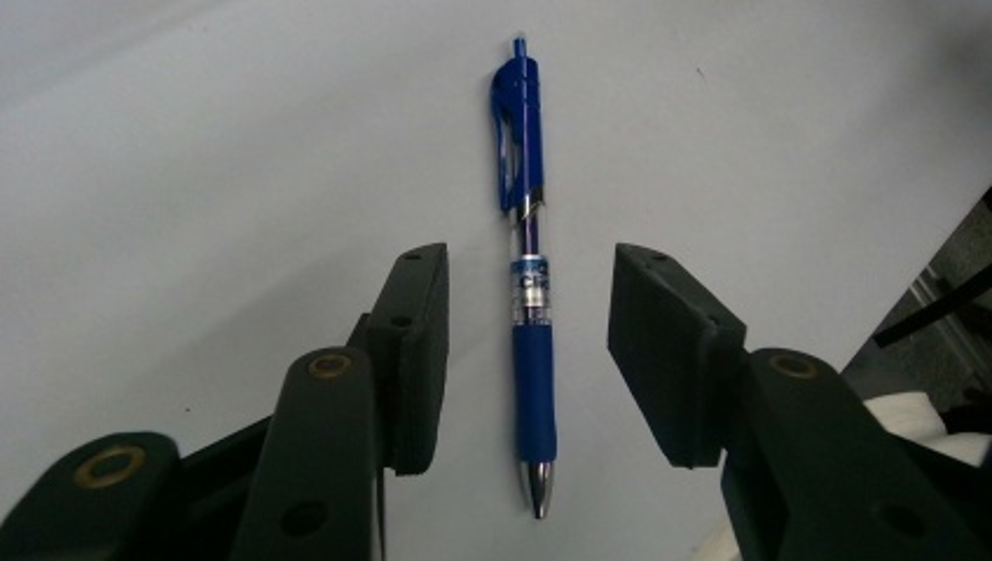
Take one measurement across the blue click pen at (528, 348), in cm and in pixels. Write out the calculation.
True size ~ 14.4 cm
Edges: (513, 57), (538, 517)
Size in pixels = sqrt((538 - 513)**2 + (517 - 57)**2) = 461 px
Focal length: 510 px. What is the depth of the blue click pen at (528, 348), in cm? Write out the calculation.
Depth = focal length * true size / size in pixels = 510 * 14.4 / 461 = 15.9 cm
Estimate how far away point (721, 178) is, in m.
0.192
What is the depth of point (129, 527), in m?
0.049
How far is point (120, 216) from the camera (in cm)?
13.5
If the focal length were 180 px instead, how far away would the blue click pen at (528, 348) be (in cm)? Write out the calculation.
Depth = focal length * true size / size in pixels = 180 * 14.4 / 461 = 5.6 cm
